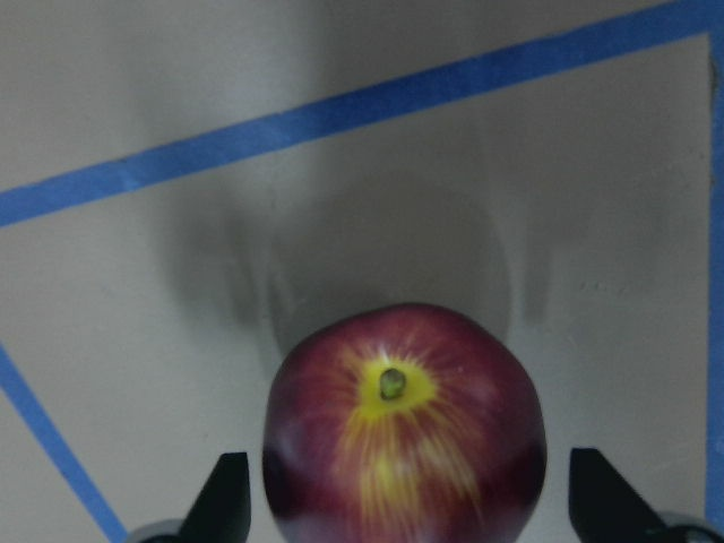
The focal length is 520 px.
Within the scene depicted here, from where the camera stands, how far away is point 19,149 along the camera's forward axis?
14.4 centimetres

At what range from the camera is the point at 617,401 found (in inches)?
7.37

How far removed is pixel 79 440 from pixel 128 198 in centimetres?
9.7

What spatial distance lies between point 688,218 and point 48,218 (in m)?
0.190

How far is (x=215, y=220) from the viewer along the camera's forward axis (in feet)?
0.506

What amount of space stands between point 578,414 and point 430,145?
113 mm

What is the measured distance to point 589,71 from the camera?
0.456 feet

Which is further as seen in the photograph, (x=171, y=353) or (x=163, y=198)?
(x=171, y=353)

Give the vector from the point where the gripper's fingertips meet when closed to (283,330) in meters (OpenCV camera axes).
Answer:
(-0.039, -0.039, 0.011)

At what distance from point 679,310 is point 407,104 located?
0.368 feet

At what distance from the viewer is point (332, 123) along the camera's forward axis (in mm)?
143

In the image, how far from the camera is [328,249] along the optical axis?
159mm

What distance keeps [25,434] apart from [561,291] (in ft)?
0.637

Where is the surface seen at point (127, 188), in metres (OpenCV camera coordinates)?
(-0.068, -0.024, 0.149)

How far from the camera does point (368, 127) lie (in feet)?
0.471

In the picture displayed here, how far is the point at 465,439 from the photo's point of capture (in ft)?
0.371

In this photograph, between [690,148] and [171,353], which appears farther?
[171,353]

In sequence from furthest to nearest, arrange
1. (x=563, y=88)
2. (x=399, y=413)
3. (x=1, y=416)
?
(x=1, y=416)
(x=563, y=88)
(x=399, y=413)

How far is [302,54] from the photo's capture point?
135mm

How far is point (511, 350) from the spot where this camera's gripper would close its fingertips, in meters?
0.051

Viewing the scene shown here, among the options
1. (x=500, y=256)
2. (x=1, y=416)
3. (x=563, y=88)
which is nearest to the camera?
(x=563, y=88)

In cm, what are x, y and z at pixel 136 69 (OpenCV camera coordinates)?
(-5.9, -5.3, 13.6)

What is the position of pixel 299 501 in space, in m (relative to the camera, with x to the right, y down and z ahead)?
(-0.015, 0.051, 0.116)

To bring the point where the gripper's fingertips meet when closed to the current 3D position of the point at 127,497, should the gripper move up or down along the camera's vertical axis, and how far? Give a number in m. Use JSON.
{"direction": "down", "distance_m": 0.029}

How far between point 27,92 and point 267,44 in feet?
0.213

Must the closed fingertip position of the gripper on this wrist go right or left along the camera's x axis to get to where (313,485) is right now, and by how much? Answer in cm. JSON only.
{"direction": "left", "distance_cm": 2.4}

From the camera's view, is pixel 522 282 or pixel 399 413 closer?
pixel 399 413
